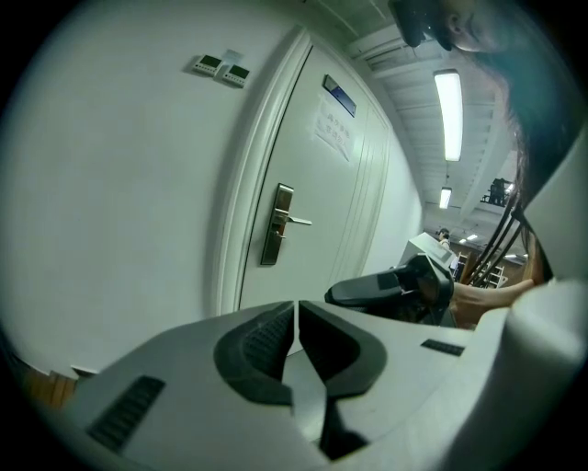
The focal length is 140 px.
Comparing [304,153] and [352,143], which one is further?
[352,143]

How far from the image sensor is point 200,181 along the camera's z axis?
1.138 feet

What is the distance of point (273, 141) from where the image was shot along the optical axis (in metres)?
0.447

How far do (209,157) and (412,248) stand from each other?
1.692ft

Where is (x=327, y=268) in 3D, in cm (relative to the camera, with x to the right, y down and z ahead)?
(19.7, 20.5, 82.3)

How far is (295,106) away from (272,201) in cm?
41.2

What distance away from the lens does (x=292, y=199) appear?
556 mm

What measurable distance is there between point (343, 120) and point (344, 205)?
0.479 m

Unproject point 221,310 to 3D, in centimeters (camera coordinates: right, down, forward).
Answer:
(-28.3, 29.3, 46.0)

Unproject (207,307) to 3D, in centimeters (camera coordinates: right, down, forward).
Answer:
(-33.3, 27.6, 43.7)

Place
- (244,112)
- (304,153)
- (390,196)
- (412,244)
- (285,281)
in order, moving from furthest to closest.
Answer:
(390,196) → (285,281) → (304,153) → (244,112) → (412,244)

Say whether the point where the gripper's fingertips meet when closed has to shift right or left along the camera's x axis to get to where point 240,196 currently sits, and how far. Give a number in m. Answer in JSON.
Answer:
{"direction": "left", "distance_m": 0.183}

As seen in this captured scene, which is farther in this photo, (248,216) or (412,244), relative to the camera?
(248,216)

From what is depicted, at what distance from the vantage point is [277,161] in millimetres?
478

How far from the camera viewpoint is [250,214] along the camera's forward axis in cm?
47.0

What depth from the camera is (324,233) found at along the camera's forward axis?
725 mm

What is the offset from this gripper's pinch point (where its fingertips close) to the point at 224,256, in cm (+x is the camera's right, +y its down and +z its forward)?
(-24.2, 1.8, 31.7)

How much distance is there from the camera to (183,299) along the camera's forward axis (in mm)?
376

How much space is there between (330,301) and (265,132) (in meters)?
0.521

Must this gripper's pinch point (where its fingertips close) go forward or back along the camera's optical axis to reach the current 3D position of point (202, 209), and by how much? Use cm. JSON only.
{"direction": "forward", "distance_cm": 26.0}

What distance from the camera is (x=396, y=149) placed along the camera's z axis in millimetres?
1129

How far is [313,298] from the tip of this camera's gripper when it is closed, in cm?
80.6

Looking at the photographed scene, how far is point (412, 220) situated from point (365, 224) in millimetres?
2040

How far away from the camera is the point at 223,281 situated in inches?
17.49

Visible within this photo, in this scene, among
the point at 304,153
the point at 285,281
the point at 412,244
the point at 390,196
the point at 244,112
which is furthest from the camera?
the point at 390,196

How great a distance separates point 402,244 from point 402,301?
2.551m

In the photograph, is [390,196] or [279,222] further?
[390,196]
